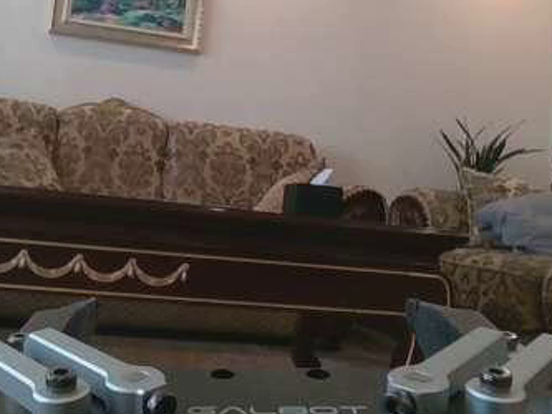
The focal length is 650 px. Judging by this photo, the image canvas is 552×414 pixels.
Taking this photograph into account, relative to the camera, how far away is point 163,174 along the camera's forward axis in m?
2.967

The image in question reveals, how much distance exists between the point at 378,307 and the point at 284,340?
1118 millimetres

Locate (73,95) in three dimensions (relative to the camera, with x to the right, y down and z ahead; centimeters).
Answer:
(-100.4, -55.5, 311.8)

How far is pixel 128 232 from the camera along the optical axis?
1.255 metres

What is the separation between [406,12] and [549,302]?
2344 millimetres

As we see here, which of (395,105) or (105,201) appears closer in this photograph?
(105,201)

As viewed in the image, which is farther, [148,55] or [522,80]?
[522,80]

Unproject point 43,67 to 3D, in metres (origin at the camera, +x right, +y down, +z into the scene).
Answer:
(-1.146, -0.691, 3.080)

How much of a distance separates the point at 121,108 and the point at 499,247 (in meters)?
1.786

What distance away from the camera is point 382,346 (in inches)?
101.69

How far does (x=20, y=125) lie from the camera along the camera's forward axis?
9.107ft

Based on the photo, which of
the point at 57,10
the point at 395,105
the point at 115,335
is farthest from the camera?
the point at 395,105

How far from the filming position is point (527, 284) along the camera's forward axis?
5.706 feet

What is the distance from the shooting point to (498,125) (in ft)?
12.286

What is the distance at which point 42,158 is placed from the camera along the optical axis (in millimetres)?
2724

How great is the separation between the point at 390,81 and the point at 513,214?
5.699 ft

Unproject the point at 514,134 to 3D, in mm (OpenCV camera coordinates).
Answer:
(1348, -414, 3772)

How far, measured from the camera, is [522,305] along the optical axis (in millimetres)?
1749

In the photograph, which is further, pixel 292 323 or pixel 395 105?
pixel 395 105

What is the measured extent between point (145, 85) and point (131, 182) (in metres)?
0.607

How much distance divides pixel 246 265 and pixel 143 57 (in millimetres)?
2180

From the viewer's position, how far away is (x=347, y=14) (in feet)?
11.509

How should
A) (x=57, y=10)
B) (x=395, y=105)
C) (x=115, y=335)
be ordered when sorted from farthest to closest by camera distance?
(x=395, y=105) → (x=57, y=10) → (x=115, y=335)
